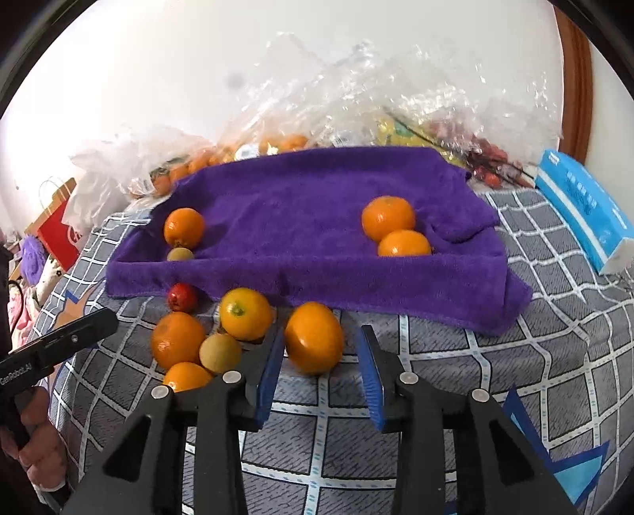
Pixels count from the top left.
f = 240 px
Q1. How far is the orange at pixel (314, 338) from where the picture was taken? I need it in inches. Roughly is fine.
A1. 5 in or so.

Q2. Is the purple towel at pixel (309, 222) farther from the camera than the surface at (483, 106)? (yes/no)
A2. No

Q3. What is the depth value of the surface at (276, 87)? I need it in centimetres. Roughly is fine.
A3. About 31 cm.

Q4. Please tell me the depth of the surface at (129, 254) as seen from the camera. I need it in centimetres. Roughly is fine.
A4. 19 cm, roughly.

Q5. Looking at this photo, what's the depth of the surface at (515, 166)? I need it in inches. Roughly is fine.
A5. Close to 9 in.

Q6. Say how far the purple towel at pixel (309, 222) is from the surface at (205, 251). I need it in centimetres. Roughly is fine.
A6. Looks like 11 cm.

